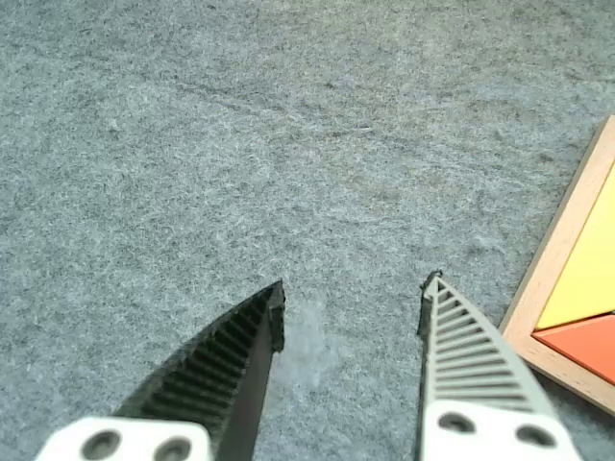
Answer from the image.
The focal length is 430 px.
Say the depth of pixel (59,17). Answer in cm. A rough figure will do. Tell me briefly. Estimated at 23 cm.
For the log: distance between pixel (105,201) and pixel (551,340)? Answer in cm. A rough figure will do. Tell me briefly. About 20 cm, straight-line.
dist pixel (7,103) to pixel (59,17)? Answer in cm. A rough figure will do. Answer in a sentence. That's roughly 6 cm.
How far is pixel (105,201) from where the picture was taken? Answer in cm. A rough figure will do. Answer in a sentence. That's 21 cm.
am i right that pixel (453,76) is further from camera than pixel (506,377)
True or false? True.
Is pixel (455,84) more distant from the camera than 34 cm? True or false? False.
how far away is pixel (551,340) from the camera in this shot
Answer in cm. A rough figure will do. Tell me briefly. Estimated at 17 cm.
